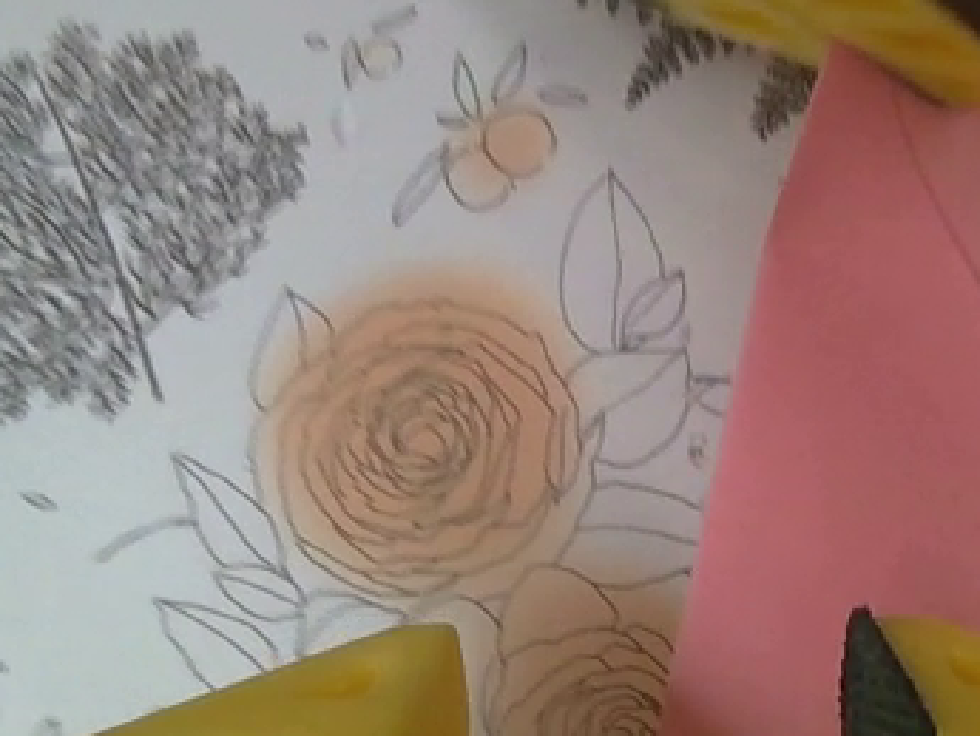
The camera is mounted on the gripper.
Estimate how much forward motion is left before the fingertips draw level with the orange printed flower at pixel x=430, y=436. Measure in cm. Roughly 4.9 cm ahead of the tips.
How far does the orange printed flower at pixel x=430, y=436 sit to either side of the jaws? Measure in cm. 2.9 cm left or so.
